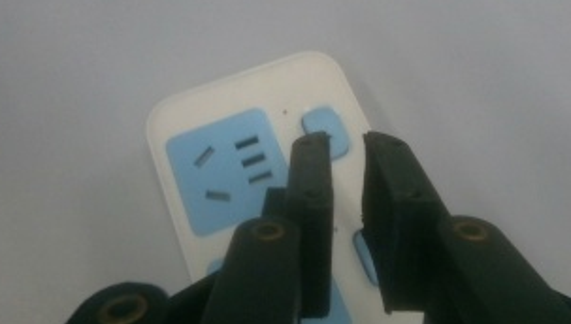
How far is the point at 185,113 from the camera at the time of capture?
0.458 feet

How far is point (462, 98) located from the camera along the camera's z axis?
0.18 m

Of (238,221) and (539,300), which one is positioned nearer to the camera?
(539,300)

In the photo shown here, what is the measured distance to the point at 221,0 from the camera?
0.608ft

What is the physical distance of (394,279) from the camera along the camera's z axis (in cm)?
7.7

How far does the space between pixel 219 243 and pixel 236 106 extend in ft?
0.15

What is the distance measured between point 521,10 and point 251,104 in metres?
0.15

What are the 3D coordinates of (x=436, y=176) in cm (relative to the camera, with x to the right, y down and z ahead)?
(6.3, 0.6, 16.7)

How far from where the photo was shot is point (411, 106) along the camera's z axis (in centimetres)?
17.5

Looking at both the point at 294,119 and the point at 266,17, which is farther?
the point at 266,17

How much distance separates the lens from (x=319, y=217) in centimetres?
7.5

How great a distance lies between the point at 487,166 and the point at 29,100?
0.19 metres

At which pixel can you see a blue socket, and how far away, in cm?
(227, 161), 13.5 cm

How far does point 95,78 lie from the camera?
0.571 ft

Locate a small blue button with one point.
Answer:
[330,129]

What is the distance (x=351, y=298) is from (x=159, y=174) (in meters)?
0.07

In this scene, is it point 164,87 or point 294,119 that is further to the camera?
point 164,87

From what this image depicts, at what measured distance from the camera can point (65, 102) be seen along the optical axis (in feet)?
0.56

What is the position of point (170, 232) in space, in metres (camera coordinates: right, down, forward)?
(-0.043, 0.026, 0.158)
